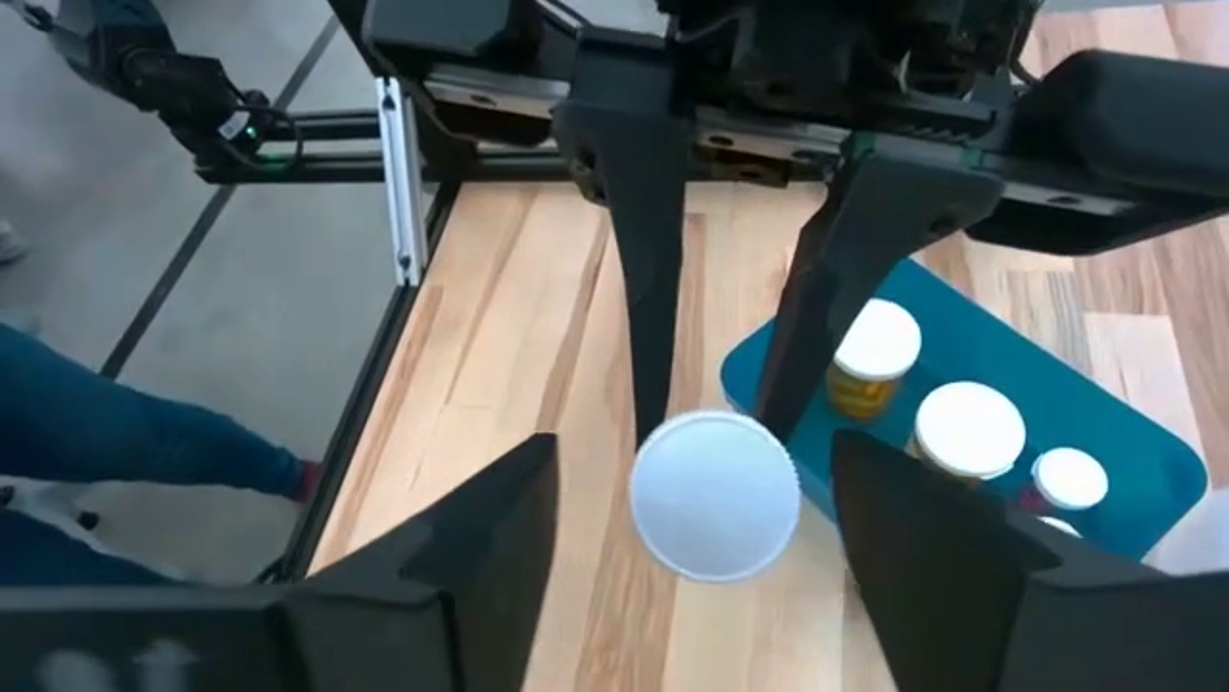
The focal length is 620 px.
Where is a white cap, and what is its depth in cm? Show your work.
Pixel: (715, 477)
Edges: (630, 496), (799, 496)
Apparent size = 799 - 630 = 169 px
Real size ≈ 2.5 cm
Depth = focal length · real size / apparent size = 620 · 2.5 / 169 = 9.2 cm
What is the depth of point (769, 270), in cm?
43.8
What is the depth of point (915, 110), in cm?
12.8
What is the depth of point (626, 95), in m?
0.130
